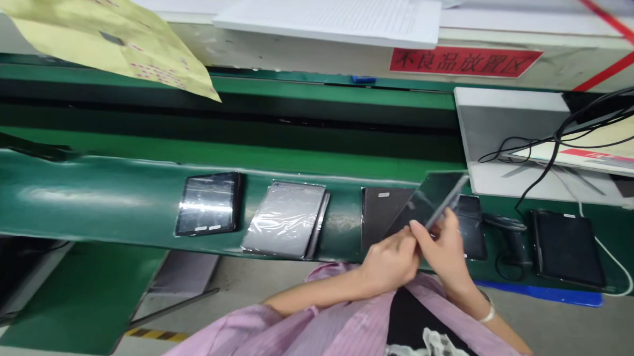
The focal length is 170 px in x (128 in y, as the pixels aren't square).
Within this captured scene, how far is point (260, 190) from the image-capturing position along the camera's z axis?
2.068 feet

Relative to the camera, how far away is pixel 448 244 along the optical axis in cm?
19.5

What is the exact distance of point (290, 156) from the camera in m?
0.672

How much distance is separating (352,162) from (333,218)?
0.272 metres

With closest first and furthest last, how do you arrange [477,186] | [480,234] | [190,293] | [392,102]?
[480,234] → [477,186] → [392,102] → [190,293]

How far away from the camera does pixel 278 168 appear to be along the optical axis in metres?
0.648

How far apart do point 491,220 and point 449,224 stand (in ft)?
1.223

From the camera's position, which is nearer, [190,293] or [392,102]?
[392,102]

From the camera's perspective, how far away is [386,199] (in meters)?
0.485

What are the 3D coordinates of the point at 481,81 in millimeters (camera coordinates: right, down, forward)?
(193, -152, 172)

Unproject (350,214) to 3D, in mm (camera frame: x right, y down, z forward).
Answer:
(108, 152, 526)

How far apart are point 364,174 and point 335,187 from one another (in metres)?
0.118

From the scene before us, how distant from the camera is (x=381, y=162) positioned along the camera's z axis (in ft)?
1.983

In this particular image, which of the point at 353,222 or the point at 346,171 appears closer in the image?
the point at 353,222

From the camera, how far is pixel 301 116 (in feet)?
2.475

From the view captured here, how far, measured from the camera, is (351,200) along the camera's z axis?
54.6 centimetres

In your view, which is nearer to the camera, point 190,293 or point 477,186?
point 477,186

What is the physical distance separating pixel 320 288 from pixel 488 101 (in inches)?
42.96

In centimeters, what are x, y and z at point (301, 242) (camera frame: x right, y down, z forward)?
(-3.7, 21.3, 43.7)

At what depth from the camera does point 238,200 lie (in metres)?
0.609

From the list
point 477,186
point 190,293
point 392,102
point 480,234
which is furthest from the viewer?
point 190,293

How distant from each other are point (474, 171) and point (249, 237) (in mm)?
758

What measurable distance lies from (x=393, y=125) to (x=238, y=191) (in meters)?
0.698
